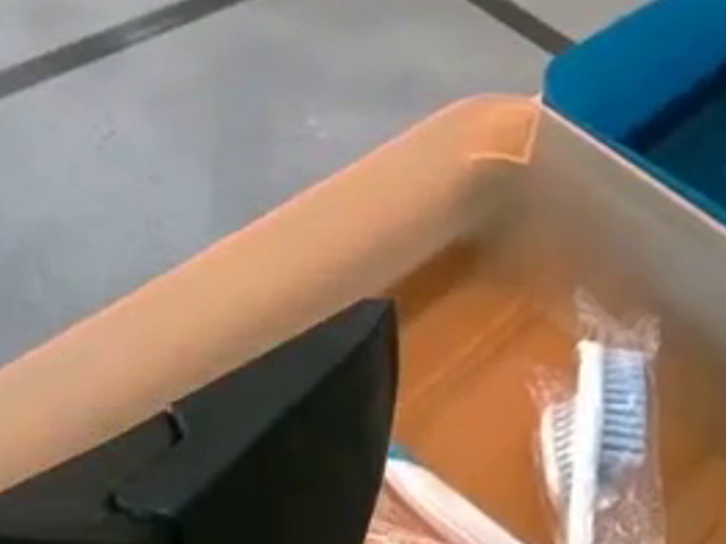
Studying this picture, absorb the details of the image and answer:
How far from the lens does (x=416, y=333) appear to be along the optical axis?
0.266 m

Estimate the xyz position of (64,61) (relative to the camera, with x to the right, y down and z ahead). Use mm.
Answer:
(-532, -391, 1771)

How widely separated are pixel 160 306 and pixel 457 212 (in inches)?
3.42

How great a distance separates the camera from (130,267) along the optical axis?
141.8cm

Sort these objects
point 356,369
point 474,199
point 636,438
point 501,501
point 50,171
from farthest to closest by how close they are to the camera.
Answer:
point 50,171 > point 474,199 > point 501,501 > point 636,438 > point 356,369

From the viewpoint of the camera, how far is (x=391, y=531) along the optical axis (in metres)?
0.219

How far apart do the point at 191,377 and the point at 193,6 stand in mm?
1769

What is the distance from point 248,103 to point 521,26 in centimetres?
58.4

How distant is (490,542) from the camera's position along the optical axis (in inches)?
8.29

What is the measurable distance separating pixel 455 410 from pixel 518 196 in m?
0.063

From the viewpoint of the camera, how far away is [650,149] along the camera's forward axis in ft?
1.003

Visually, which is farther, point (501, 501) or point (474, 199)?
point (474, 199)

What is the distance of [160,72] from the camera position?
1.728 m

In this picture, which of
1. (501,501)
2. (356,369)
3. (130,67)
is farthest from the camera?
(130,67)

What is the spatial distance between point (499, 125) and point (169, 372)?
0.104 m

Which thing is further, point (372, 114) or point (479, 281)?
point (372, 114)

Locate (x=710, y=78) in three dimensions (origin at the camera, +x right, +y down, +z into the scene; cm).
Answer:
(13.2, -7.4, 31.9)

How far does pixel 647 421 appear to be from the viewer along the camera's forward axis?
0.682 feet

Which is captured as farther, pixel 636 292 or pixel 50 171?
pixel 50 171

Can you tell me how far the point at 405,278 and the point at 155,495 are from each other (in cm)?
19.6

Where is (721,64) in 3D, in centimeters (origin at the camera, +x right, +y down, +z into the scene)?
(13.7, -8.0, 31.9)

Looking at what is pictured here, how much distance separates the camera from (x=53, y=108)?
5.464 ft

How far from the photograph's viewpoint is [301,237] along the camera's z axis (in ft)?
0.755
